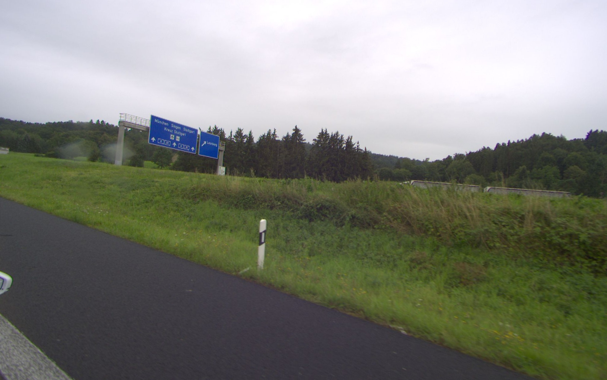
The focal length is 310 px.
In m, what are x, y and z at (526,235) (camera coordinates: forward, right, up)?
(7.53, 5.36, -0.85)

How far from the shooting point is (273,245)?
903 cm

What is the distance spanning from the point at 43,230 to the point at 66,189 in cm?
1228

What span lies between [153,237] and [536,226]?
9408mm

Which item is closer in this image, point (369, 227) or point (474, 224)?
point (474, 224)

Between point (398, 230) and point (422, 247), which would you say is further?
point (398, 230)

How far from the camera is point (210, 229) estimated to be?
34.1 feet

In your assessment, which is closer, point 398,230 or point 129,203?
point 398,230

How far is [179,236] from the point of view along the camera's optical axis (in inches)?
327

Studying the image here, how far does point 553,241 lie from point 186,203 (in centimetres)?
1218

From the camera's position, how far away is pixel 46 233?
6860 mm

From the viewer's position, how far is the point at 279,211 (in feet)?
35.7

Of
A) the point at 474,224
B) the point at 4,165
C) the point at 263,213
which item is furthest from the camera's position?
the point at 4,165

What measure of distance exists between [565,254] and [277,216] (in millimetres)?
7794

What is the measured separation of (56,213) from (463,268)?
11.8 m

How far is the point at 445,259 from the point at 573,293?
2.35 m

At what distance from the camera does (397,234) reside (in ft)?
29.0

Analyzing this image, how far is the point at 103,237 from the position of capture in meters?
7.30

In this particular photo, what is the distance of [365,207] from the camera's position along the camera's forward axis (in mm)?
9802

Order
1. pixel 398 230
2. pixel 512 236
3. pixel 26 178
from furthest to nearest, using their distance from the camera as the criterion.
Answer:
pixel 26 178 > pixel 398 230 > pixel 512 236

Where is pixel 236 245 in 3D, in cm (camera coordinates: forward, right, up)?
(809, -178, -117)

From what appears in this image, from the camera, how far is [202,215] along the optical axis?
11558mm

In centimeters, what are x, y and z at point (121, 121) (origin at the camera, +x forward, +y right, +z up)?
(4181, -2462, 990)
